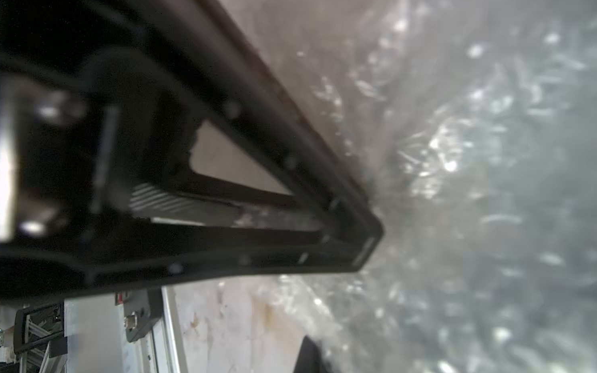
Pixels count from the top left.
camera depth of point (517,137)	5.8 centimetres
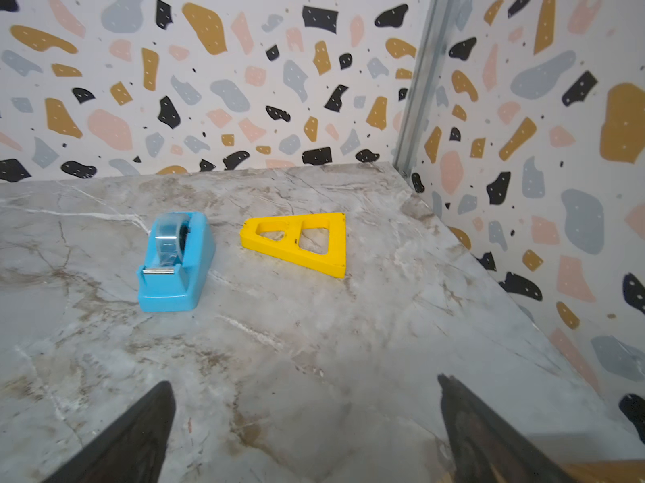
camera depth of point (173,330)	23.1 centimetres
